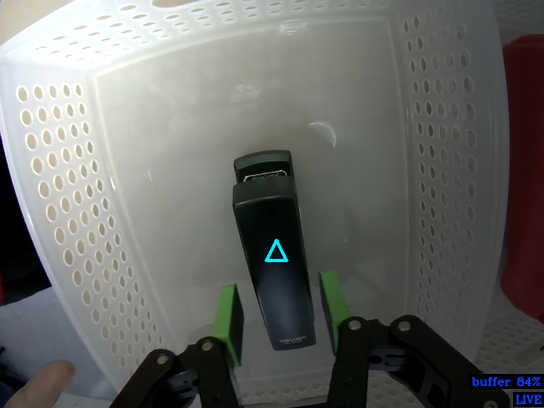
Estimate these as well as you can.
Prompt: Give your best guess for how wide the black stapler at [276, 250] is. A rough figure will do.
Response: ~1 inch

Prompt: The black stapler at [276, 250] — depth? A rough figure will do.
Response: ~5 inches

